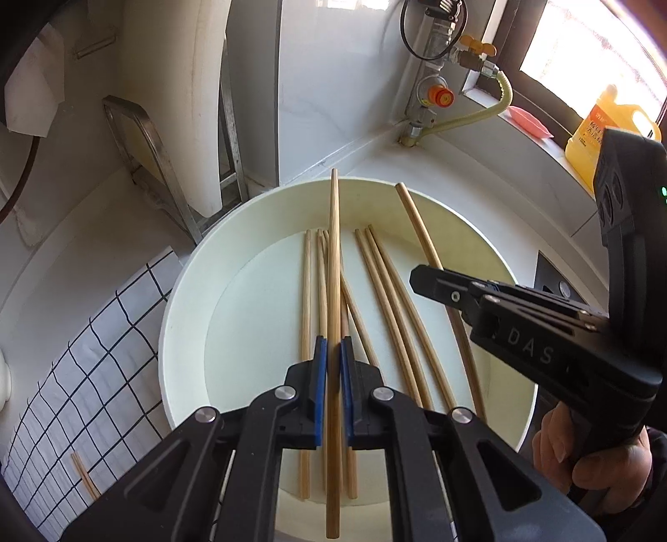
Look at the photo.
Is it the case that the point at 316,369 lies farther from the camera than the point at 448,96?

no

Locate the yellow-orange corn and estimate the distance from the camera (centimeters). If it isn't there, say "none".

none

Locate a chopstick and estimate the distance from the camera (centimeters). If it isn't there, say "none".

333,292, 14 centimetres

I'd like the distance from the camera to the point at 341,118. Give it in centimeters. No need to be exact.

Roughly 26 centimetres.

